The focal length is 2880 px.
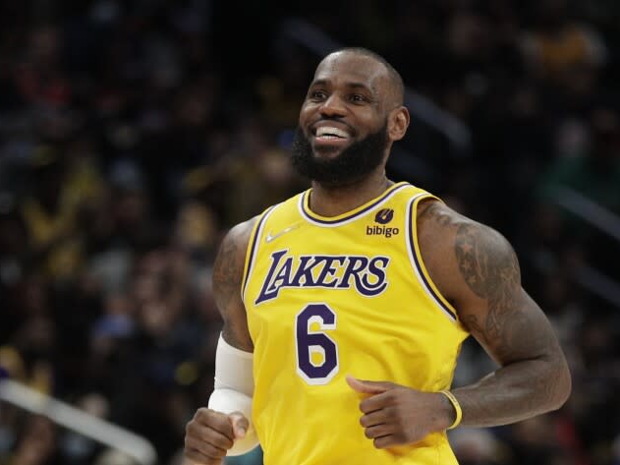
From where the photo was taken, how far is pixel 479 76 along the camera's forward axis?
29.4 metres

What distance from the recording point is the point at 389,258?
30.6 feet

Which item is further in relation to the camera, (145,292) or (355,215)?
(145,292)

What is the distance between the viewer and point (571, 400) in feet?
78.4

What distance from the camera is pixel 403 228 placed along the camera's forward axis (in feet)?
30.9

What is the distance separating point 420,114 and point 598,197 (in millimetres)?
1914

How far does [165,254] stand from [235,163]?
7.42ft

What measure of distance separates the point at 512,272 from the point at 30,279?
1385 cm

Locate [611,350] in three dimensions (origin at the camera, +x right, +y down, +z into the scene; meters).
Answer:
(2.73, 1.07, 26.05)

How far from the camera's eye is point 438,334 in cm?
922

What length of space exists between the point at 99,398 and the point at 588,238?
7588 mm

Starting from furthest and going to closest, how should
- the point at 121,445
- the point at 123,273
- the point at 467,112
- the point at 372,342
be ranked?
the point at 467,112
the point at 123,273
the point at 121,445
the point at 372,342

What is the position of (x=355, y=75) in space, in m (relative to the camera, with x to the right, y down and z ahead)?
(0.15, -0.52, 9.48)

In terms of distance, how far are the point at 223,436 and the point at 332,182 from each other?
36.2 inches

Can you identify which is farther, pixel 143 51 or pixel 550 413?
pixel 143 51

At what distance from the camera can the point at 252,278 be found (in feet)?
32.1

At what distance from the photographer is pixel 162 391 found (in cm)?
2156

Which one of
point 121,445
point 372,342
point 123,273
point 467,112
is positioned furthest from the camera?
point 467,112

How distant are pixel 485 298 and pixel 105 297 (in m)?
14.3

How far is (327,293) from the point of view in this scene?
9.27 m

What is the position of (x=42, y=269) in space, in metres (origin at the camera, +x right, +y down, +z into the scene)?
(-2.19, 0.31, 23.67)

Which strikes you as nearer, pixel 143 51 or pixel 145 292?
pixel 145 292

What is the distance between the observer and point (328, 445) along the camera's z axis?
9101 mm
